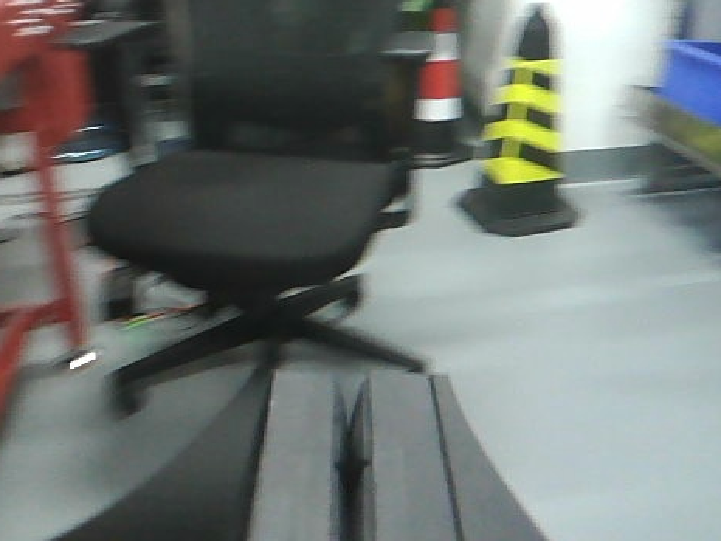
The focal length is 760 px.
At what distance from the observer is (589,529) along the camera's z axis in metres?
1.255

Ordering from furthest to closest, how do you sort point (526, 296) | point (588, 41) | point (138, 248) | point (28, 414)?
point (588, 41) → point (526, 296) → point (28, 414) → point (138, 248)

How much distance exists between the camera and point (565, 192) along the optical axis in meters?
2.544

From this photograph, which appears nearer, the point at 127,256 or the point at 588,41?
the point at 127,256

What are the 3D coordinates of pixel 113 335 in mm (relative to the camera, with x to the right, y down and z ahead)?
(-564, 149, 1740)

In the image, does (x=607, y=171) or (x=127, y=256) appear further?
(x=607, y=171)

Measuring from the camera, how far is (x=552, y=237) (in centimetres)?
221.6

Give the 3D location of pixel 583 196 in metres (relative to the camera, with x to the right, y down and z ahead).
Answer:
(0.715, -0.239, 2.489)

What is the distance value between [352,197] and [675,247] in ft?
3.963

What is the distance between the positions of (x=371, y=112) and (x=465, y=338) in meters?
0.576

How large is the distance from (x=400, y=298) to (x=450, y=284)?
0.475 ft

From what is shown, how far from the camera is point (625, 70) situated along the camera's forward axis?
101.37 inches

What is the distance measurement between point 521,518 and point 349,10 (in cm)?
178.9

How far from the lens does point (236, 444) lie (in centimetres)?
9.9

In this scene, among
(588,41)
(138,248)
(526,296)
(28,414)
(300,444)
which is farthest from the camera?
(588,41)

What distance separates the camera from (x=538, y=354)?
1692 millimetres

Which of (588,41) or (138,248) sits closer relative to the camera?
(138,248)

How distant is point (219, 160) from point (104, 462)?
61.4cm

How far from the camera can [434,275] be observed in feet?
6.616

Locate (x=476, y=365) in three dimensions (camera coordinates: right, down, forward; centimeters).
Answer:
(24.9, 20.3, 165.6)

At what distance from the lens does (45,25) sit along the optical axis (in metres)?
1.370

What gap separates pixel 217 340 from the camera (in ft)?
5.187

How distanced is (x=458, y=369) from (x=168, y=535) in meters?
1.587
